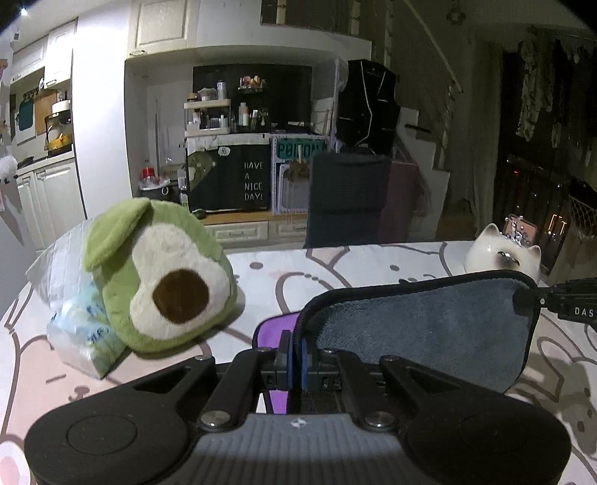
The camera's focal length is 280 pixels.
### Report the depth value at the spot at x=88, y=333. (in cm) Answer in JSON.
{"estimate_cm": 24.5}

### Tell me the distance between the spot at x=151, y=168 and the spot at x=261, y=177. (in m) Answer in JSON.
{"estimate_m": 0.896}

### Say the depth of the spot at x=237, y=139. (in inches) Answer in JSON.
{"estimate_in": 69.7}

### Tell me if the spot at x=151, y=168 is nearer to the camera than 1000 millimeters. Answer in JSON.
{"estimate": false}

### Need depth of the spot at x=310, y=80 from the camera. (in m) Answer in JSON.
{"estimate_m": 1.914}

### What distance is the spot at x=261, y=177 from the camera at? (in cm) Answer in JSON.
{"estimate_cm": 194.7}

